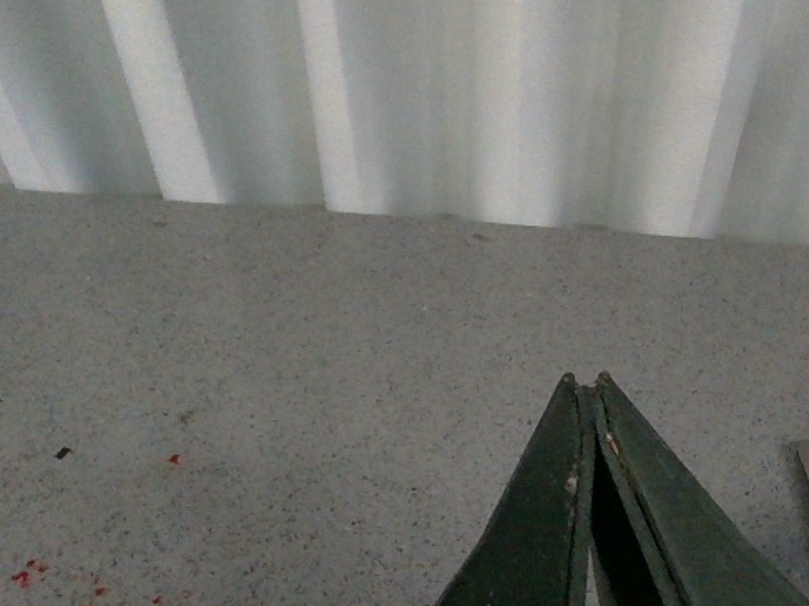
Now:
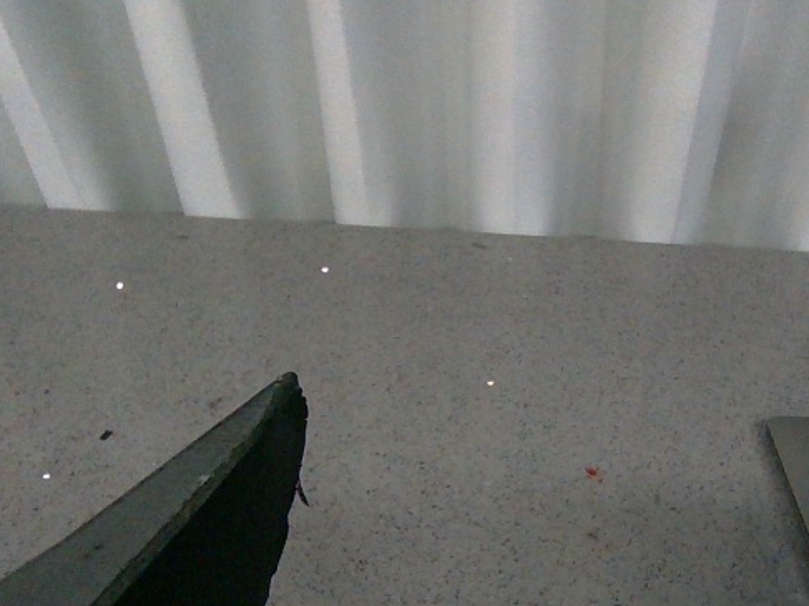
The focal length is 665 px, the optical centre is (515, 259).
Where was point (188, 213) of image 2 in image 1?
[167, 197]
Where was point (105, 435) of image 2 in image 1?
[62, 453]
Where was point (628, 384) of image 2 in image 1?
[642, 398]
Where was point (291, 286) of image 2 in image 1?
[275, 281]
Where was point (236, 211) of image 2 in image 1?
[218, 195]
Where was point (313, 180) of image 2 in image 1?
[301, 163]
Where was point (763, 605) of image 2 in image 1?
out of view
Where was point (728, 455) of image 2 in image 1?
[753, 483]
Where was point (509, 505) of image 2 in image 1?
hidden
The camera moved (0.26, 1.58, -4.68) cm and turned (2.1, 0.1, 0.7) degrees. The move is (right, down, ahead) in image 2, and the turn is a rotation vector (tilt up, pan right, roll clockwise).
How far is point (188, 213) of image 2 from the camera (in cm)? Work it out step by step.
In image 1: (167, 197)
Lens distortion: small
With the camera's turn undone = (167, 197) rotated by (-2.1, -0.1, -0.7) degrees = (166, 226)
Parallax in x = 166 − 188 = -22 px
Pixels from centre = 166 − 515 = -349 px
Depth = (focal length × move right − pixels from centre × move ahead) ÷ parallax = (665 × 0.26 − (-349) × (-4.68)) ÷ (-22) = (172.9 − 1633.32) ÷ (-22) = -1460.42 ÷ (-22) = 66.4 cm
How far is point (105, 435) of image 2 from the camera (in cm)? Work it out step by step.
In image 1: (62, 453)
Lens distortion: small
With the camera's turn undone = (62, 453) rotated by (-2.1, -0.1, -0.7) degrees = (58, 486)
Parallax in y = 486 − 435 = 51 px
Pixels from centre = 486 − 259 = 227 px
Depth = (focal length × move down − pixels from centre × move ahead) ÷ parallax = (665 × 1.58 − 227 × (-4.68)) ÷ 51 = (1050.7 − (-1062.36)) ÷ 51 = 2113.06 ÷ 51 = 41.4 cm
